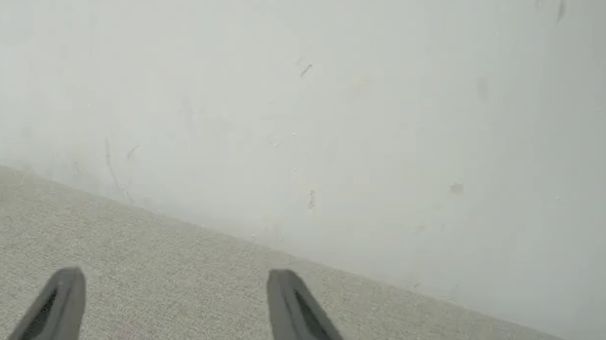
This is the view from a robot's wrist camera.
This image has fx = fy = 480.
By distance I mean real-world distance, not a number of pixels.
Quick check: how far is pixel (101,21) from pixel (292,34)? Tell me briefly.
approx 21.6 cm

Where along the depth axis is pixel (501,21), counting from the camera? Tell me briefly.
Looks like 40.9 cm.

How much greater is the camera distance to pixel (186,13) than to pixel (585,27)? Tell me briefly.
About 7.9 cm further away.

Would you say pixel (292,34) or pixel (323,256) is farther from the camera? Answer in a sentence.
Pixel (323,256) is farther.

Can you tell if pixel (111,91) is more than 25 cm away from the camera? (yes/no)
yes

